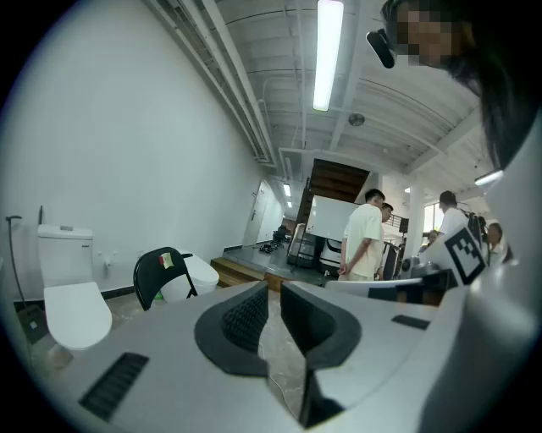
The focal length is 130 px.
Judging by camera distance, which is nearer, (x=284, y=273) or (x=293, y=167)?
(x=284, y=273)

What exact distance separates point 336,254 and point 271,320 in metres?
2.183

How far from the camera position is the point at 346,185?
9.770 feet

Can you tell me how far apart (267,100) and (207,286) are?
102.99 inches

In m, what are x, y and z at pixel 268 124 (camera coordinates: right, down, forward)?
(-0.089, -1.672, 1.978)

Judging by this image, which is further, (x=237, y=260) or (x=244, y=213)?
(x=244, y=213)

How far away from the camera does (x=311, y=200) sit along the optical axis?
11.630 ft

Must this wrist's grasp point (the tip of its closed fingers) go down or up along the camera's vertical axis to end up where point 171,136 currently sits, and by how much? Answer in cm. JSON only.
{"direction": "up", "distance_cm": 90.7}

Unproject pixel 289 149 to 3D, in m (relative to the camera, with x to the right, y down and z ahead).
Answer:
(0.321, -1.381, 2.354)

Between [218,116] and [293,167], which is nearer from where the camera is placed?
[218,116]

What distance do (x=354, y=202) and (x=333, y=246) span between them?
4.292ft

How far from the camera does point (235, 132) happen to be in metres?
1.978

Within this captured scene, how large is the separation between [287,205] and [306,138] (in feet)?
11.551

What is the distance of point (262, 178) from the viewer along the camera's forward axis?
3.755 meters

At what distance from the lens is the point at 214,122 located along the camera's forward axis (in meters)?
1.465

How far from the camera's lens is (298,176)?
148.55 inches

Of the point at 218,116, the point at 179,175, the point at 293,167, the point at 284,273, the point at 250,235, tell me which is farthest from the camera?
the point at 250,235

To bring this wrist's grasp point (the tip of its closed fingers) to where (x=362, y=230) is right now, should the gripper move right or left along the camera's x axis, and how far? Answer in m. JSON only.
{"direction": "right", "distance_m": 0.844}

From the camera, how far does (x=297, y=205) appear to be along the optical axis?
554.2 cm

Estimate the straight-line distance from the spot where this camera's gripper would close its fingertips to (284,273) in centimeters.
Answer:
243.1

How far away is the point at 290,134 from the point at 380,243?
2407 millimetres

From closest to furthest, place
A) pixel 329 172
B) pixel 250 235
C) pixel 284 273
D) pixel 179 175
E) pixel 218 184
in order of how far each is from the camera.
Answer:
pixel 179 175 → pixel 218 184 → pixel 284 273 → pixel 329 172 → pixel 250 235

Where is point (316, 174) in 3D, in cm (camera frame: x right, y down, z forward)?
(106.7, -108.6, 298.1)

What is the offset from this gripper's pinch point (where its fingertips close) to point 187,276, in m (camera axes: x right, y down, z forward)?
(-0.590, 0.347, 0.625)

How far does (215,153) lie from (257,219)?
277.8 cm

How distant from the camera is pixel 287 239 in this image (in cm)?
600.7

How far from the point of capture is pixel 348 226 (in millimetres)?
1299
